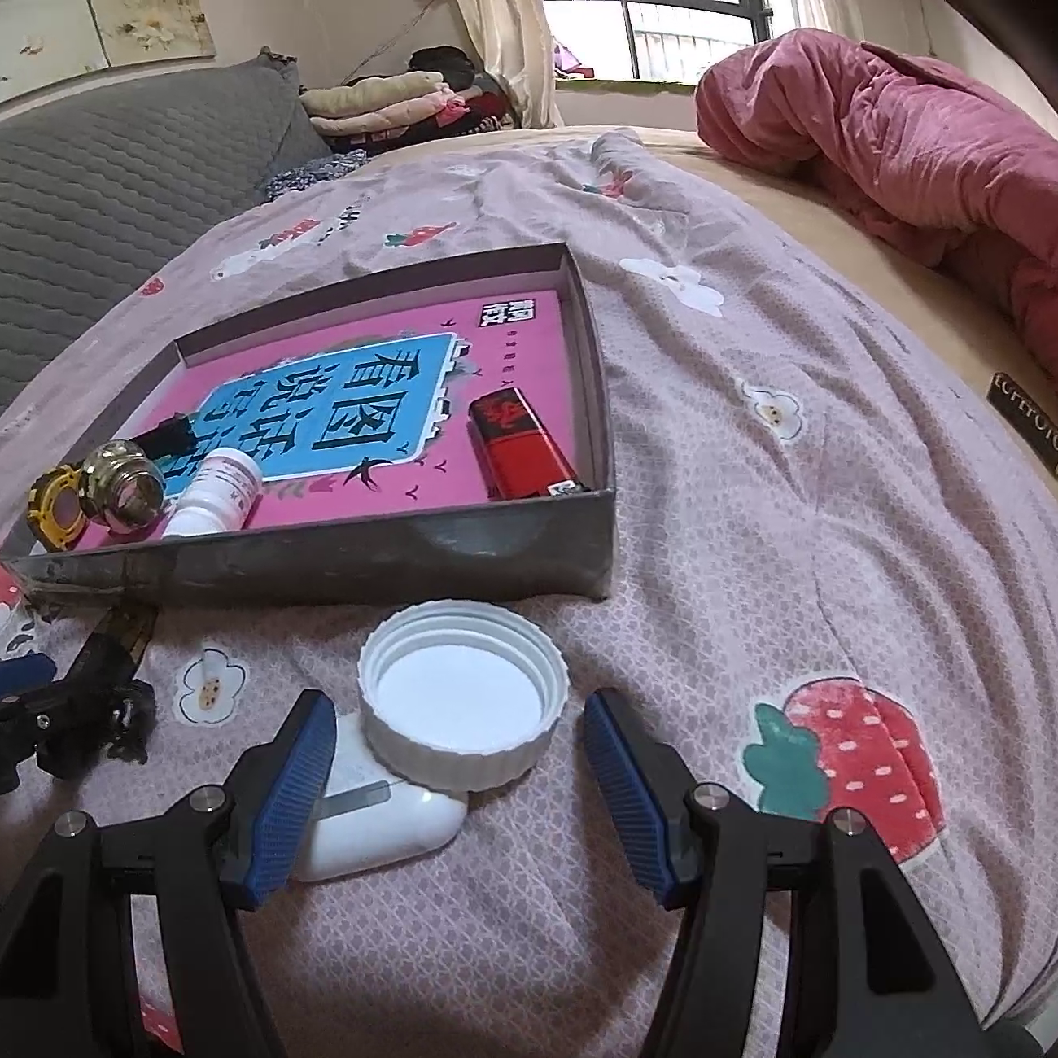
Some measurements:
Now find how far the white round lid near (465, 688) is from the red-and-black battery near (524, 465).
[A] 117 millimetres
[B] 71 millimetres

[B]

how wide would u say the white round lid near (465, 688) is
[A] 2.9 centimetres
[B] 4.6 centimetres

[B]

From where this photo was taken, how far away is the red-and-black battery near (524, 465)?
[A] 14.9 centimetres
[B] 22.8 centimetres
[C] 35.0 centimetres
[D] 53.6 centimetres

[A]

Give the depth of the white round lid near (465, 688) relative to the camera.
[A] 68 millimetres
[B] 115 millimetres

[B]

